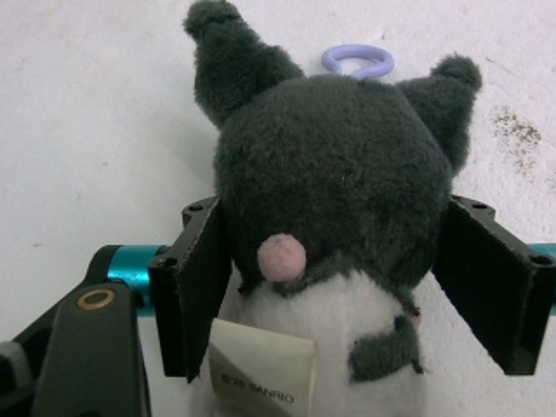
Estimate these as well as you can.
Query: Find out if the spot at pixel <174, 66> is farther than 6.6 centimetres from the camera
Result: Yes.
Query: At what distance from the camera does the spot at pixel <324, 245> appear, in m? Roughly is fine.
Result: Somewhere near 0.07 metres.
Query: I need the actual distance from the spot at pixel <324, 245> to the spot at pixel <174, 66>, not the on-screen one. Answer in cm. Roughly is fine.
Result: Looks like 11 centimetres.
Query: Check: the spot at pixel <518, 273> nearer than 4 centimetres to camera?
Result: No.
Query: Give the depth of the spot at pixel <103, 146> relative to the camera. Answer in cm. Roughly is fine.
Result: The depth is 14 centimetres.
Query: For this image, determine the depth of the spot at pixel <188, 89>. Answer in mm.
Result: Its depth is about 144 millimetres.
